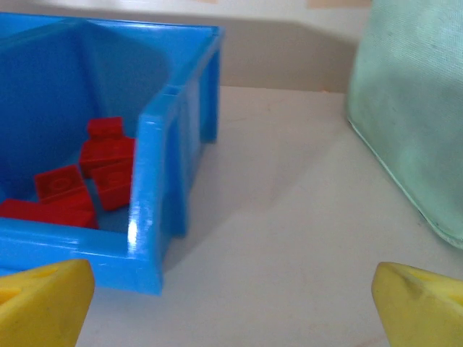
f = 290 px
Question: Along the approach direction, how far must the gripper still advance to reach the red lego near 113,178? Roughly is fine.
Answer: 13 centimeters

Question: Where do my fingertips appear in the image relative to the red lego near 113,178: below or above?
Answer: below

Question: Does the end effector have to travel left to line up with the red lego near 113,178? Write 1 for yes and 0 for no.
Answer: 1

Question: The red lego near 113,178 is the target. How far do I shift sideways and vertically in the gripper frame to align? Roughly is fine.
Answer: left by 10 centimeters, then down by 3 centimeters

